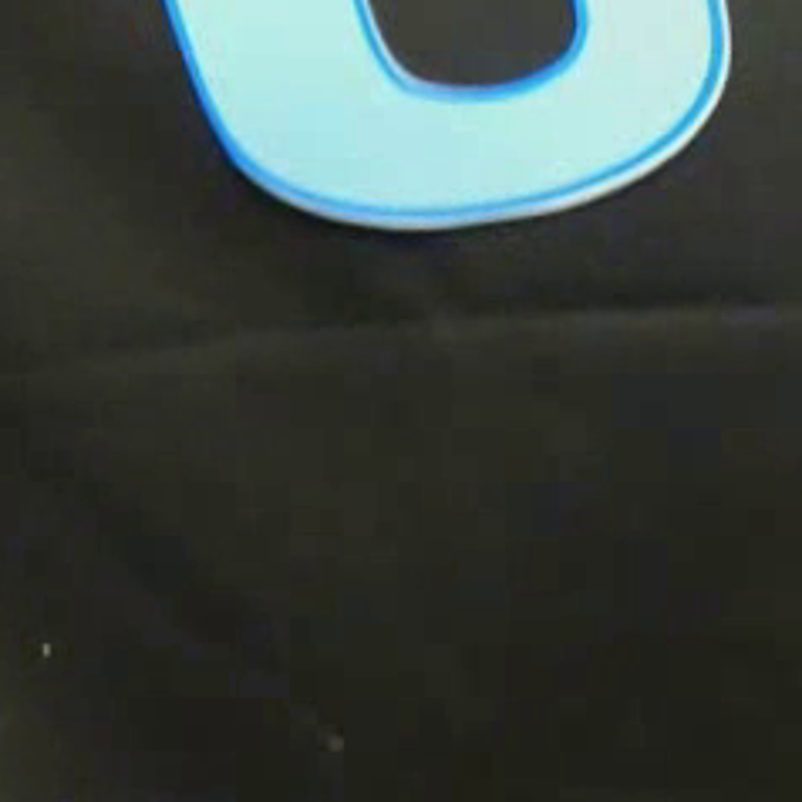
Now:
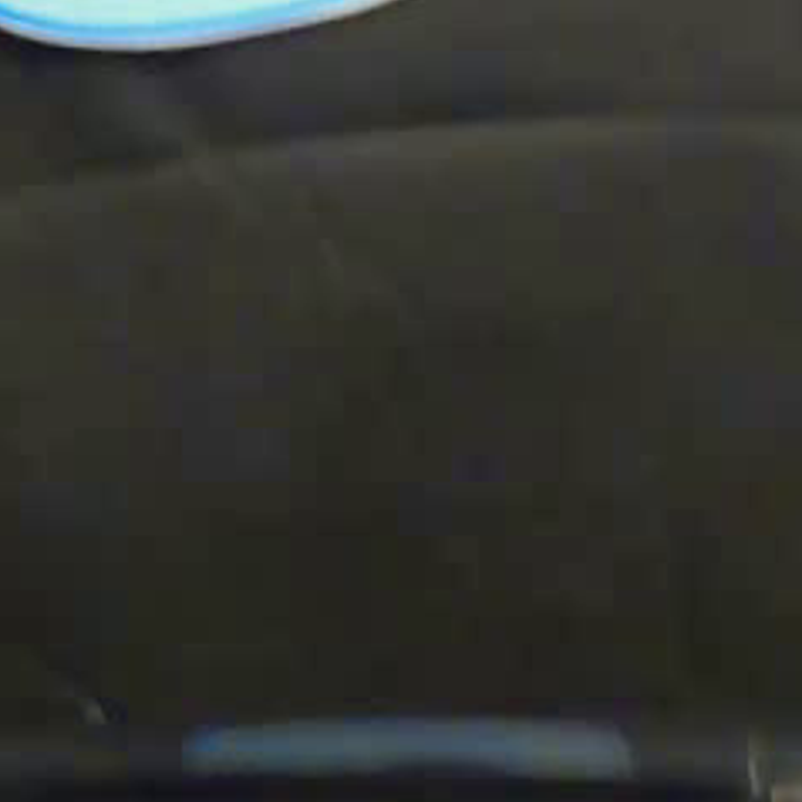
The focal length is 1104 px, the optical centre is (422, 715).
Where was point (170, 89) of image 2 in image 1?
[417, 261]
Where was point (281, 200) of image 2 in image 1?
[511, 363]
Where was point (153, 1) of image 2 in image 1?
[400, 188]
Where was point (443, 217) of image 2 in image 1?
[641, 387]
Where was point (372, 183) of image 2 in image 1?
[584, 356]
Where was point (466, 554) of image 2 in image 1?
[651, 657]
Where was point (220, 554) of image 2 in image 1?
[453, 636]
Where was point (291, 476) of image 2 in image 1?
[513, 582]
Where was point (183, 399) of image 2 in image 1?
[429, 513]
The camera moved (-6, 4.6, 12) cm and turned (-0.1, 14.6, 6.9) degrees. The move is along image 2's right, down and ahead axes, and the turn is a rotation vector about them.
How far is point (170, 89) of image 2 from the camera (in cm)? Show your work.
In image 1: (417, 261)
Lens distortion: too large to triangulate
Depth by eye ≈ 39.3 cm
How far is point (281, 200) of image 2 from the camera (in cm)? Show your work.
In image 1: (511, 363)
Lens distortion: too large to triangulate
Depth by eye ≈ 42.9 cm
